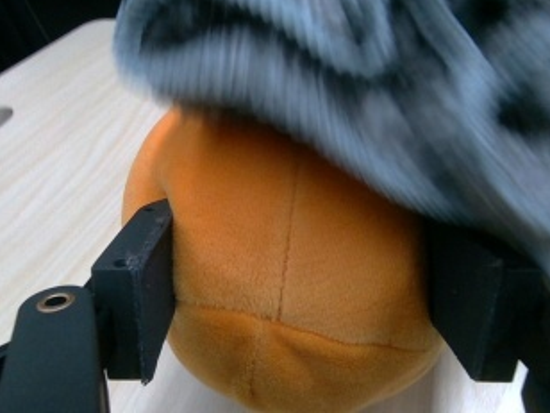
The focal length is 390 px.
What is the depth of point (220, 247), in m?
0.084
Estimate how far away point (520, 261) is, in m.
0.067
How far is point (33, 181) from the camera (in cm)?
30.1
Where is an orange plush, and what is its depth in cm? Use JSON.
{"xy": [304, 335], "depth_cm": 8.1}
